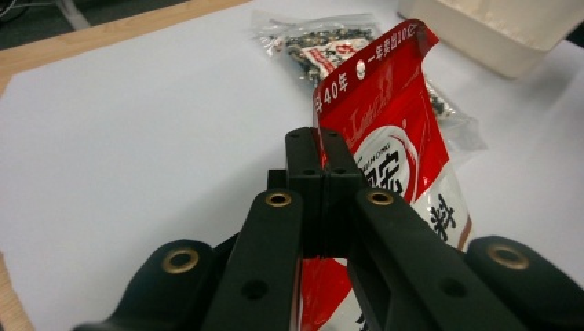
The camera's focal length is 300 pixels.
### Compute the depth of the spot at pixel [336, 217] in camera coordinates. Reply in plain English.
Relative to the camera, the spot at pixel [336, 217] sits at a depth of 8.8 cm.

### Under 10 cm from the camera, the spot at pixel [175, 276]? True or false?
True.

### So how far away from us is the spot at pixel [148, 113] in this picture? Reply in plain English.
The spot at pixel [148, 113] lies at roughly 29.3 cm from the camera.

### I'd like to know which is nearer the camera: the spot at pixel [247, 313] or the spot at pixel [409, 128]. Reply in plain English.
When the spot at pixel [247, 313] and the spot at pixel [409, 128] are compared by distance to the camera, the closer is the spot at pixel [247, 313].

### Checking: how far is the spot at pixel [233, 185] from my camera right now? Reply in plain English.
Measured from the camera, the spot at pixel [233, 185] is 25.9 cm away.

### Camera distance of the spot at pixel [174, 13]? Reply in plain English.
The z-distance from the camera to the spot at pixel [174, 13] is 41.1 cm.

### I need the actual distance from the spot at pixel [174, 13] to the spot at pixel [336, 217], not the on-screen one. Reply in plain English.
Measured in 3D, the distance from the spot at pixel [174, 13] to the spot at pixel [336, 217] is 43.2 cm.

